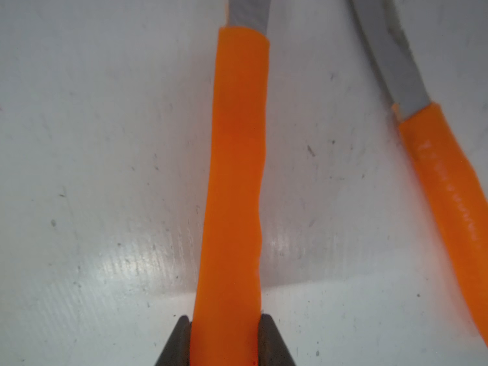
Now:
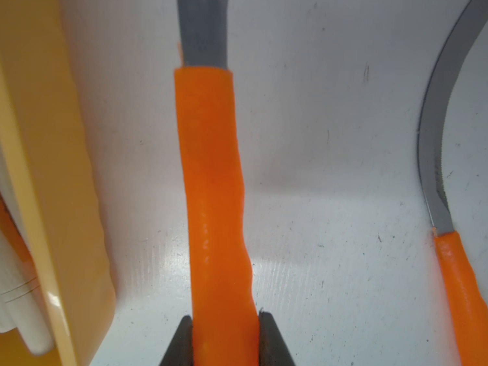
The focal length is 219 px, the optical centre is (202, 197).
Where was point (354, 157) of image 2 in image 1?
out of view
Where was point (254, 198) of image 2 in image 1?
[81, 113]
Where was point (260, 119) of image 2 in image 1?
out of view
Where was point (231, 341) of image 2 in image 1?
moved
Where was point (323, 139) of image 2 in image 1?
out of view
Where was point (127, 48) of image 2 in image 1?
out of view
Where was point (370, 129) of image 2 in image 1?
out of view
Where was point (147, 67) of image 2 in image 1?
out of view
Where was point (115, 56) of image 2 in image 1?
out of view
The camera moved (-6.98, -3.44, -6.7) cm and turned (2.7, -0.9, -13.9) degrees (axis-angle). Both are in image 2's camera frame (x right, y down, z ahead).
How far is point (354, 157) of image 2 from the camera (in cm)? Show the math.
In image 1: out of view, so can't triangulate
Depth by eye ≈ 13.9 cm
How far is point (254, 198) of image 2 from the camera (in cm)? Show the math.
In image 1: (81, 113)
Lens distortion: small, but non-square pixels can throw off triangulation
Depth by eye ≈ 14.8 cm
